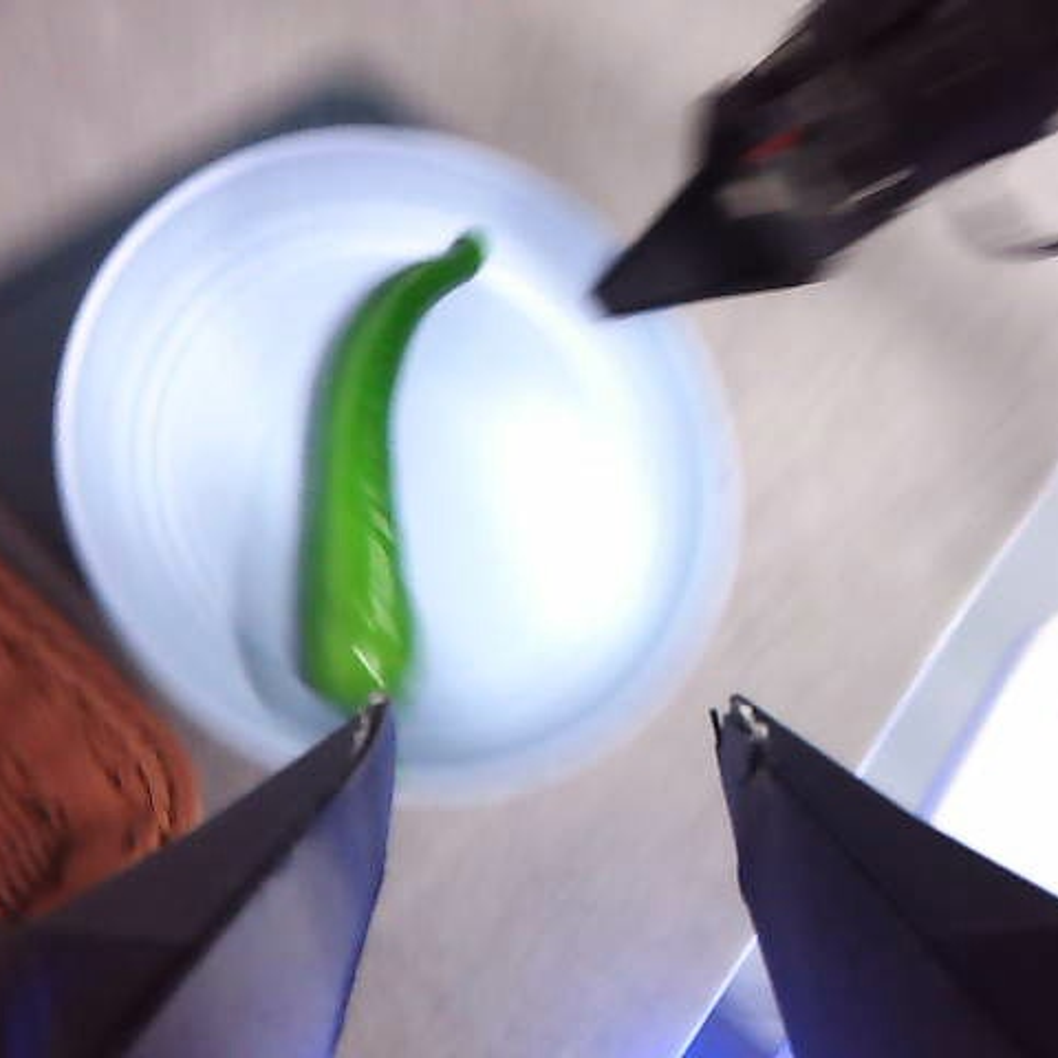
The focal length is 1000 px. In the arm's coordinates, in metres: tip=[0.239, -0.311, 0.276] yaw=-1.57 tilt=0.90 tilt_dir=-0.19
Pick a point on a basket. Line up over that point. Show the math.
Basket: at (7, 772)
Spot straight below the gripper: (390, 967)
Offset right in the picture ≈ -0.133 m
Offset up in the picture ≈ 0.055 m
Picture right, in the arm's axes = (cos(yaw), sin(yaw)) = (cos(-1.57), sin(-1.57)) = (0.001, -1.000)
Picture up, in the arm's axes = (-sin(yaw), cos(yaw)) = (1.000, 0.001)
Move = offset right * picture right + offset up * picture up = -0.133 * (0.001, -1.000) + 0.055 * (1.000, 0.001) = (0.055, 0.133) m
Target = tip + move = (0.239, -0.311) + (0.055, 0.133) = (0.294, -0.178) m
Length of the move = sqrt(0.055^2 + 0.133^2) = 0.144 m
Already lined up (within 0.02 m)? 0.144 >= 0.02, so no
